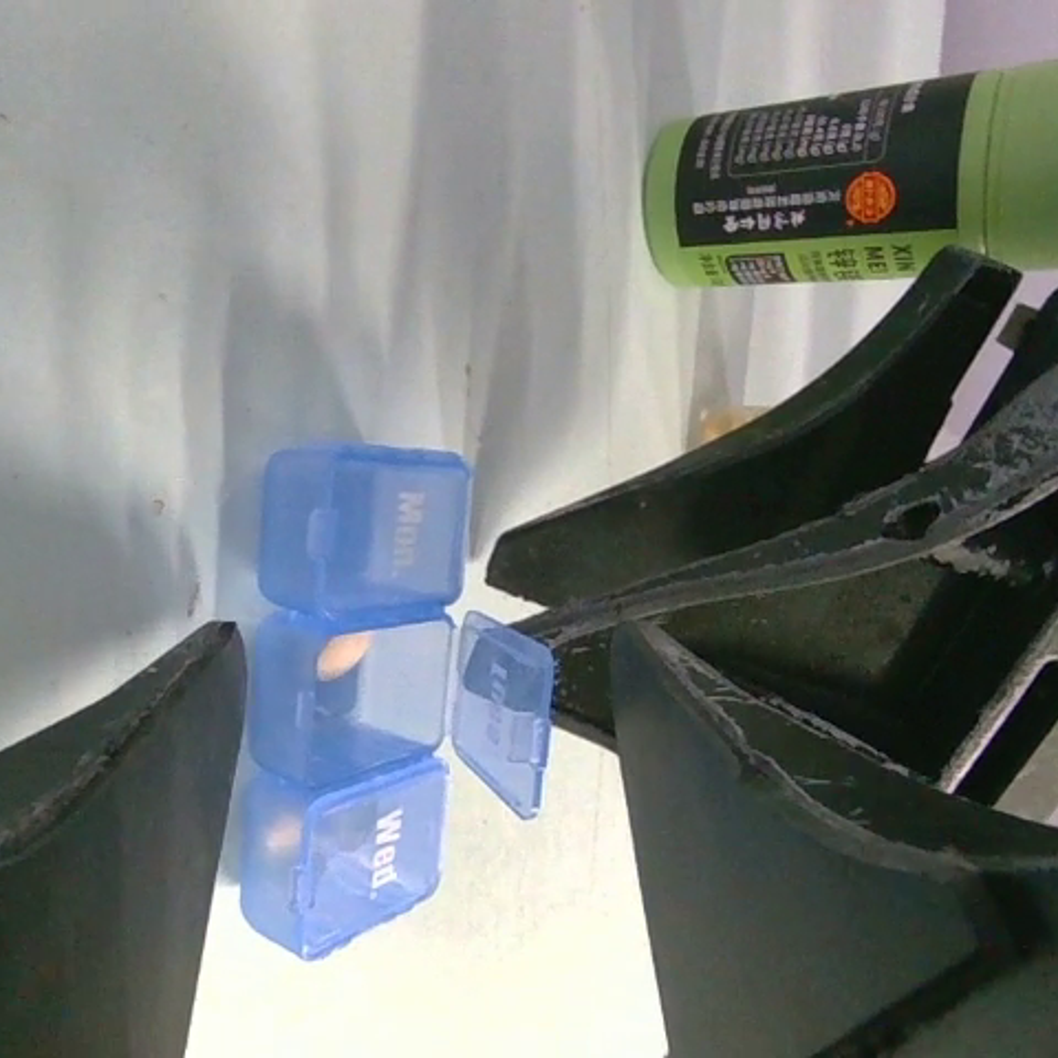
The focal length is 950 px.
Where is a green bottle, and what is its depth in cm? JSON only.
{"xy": [825, 188], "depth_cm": 24.4}
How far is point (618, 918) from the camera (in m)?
0.314
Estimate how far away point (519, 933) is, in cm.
25.8
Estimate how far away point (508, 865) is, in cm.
25.0
